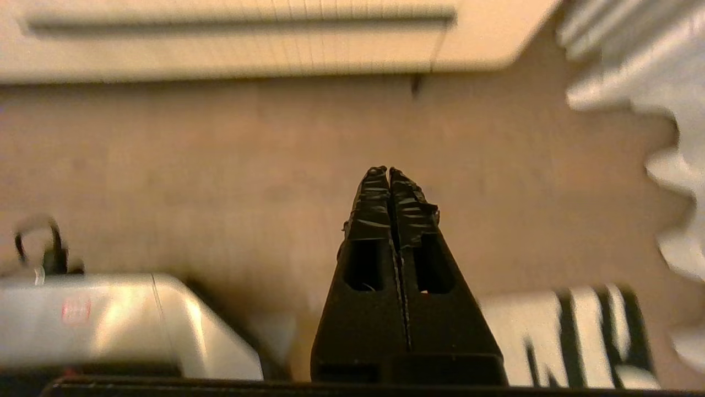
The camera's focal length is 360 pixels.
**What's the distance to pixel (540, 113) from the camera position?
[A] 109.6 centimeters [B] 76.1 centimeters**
[B] 76.1 centimeters

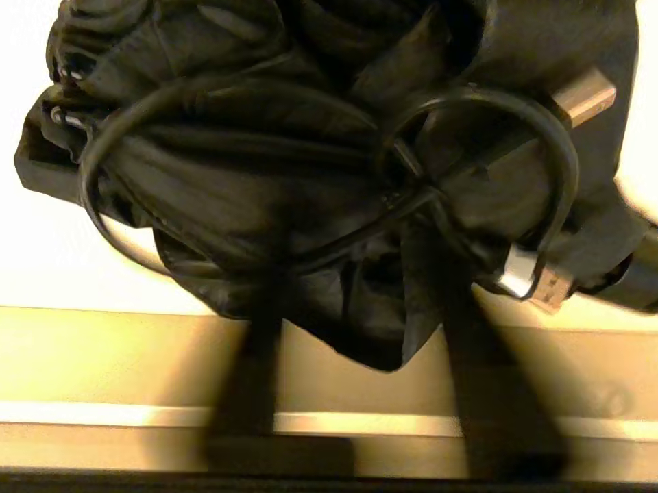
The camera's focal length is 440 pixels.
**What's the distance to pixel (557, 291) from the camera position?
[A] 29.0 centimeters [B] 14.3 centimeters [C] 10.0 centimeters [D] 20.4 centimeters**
[B] 14.3 centimeters

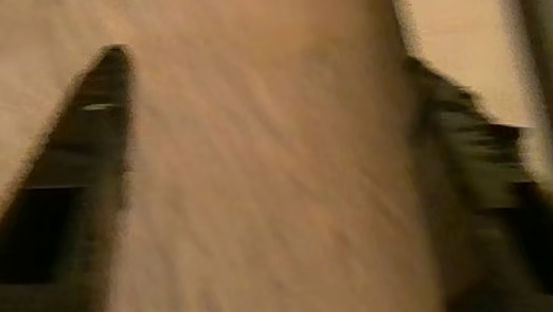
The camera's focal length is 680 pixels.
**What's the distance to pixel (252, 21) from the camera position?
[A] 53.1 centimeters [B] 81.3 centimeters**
[A] 53.1 centimeters

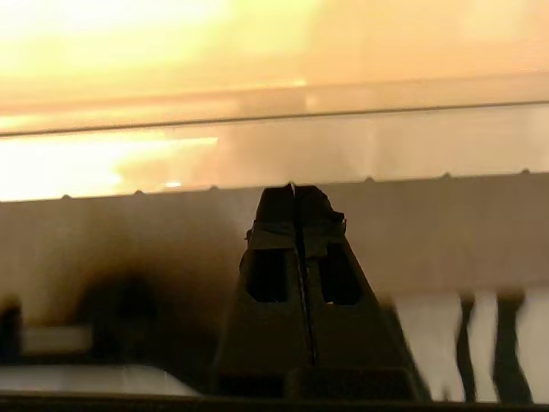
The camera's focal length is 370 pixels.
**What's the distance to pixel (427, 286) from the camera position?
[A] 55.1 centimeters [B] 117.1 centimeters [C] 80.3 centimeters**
[A] 55.1 centimeters

